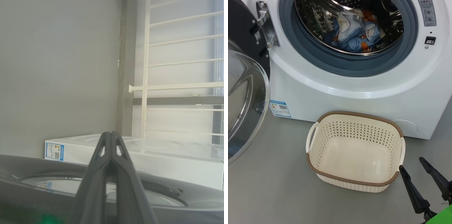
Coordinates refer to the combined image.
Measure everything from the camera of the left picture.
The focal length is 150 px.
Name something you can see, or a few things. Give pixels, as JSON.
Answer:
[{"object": "white railing", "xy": [196, 84]}]

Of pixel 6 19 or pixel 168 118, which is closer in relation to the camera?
pixel 6 19

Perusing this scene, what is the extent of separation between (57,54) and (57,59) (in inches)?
1.00

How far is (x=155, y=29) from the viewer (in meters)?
1.113

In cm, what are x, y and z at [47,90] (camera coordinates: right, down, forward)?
(-28.4, -9.4, 68.0)

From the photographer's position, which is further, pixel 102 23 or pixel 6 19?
pixel 102 23

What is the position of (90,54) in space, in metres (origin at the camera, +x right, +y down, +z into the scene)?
(-0.128, -0.349, 0.924)

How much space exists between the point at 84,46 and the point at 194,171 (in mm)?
806

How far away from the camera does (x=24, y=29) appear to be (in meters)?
0.587

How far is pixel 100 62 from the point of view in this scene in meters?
1.005

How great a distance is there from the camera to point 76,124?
83.2 centimetres

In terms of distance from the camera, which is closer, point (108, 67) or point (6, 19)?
point (6, 19)

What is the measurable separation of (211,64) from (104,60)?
2.343 feet

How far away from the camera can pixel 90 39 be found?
919 mm

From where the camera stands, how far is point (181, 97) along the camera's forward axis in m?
1.070

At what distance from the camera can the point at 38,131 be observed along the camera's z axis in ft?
2.105

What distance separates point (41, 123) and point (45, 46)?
33.7 cm

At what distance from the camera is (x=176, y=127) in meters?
1.095
